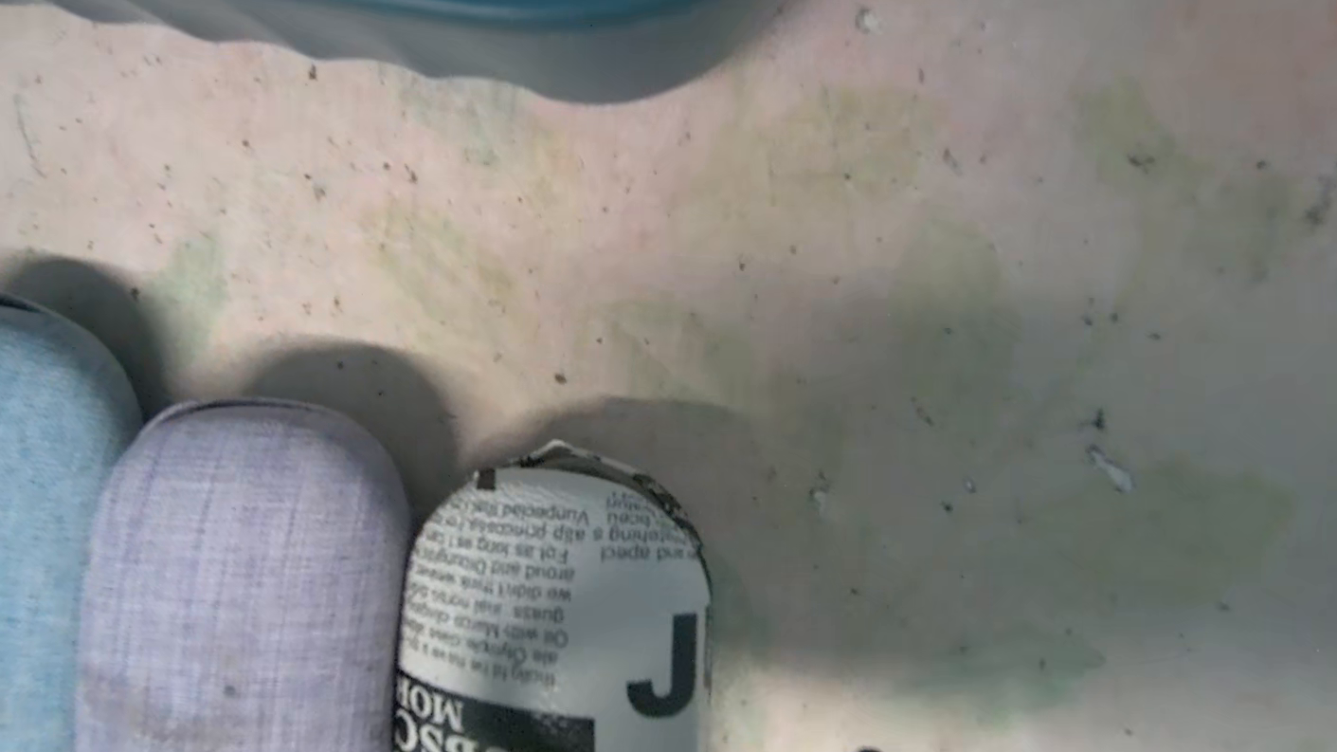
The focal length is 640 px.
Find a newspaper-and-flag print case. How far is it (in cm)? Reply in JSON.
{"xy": [555, 664], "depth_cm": 10.5}
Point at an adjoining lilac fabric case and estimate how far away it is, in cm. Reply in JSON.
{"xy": [240, 617], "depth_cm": 11.6}
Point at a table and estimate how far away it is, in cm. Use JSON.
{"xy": [969, 221], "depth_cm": 13.0}
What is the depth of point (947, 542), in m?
0.136
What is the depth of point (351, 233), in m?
0.140
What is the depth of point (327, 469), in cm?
11.6
